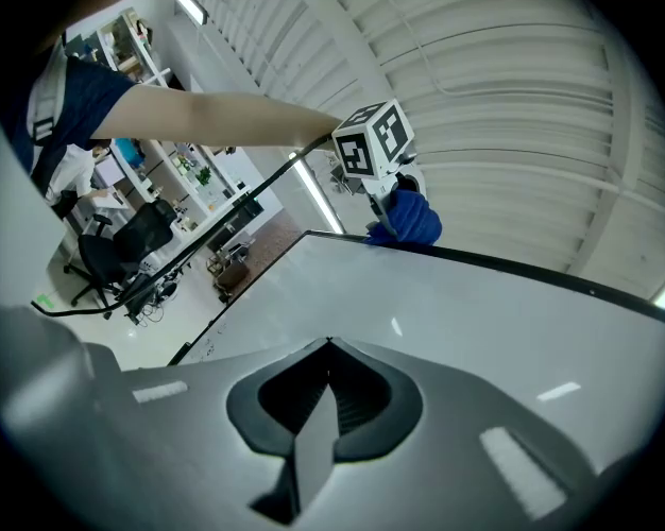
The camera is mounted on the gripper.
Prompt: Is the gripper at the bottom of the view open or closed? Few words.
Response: Looks closed, tips together

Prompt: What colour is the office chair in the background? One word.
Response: Black

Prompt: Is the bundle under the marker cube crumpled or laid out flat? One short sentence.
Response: It's crumpled into a bunch.

Prompt: Distance from camera: which is greater, the spot at pixel x=216, y=307 or the spot at pixel x=193, y=320?
Response: The spot at pixel x=216, y=307

Prompt: Guess how far the cloth near x=412, y=220 is from the lens.
Response: 0.7 feet

Prompt: How far is the spot at pixel x=456, y=141 located from the cloth near x=412, y=220?
Response: 3.8 feet

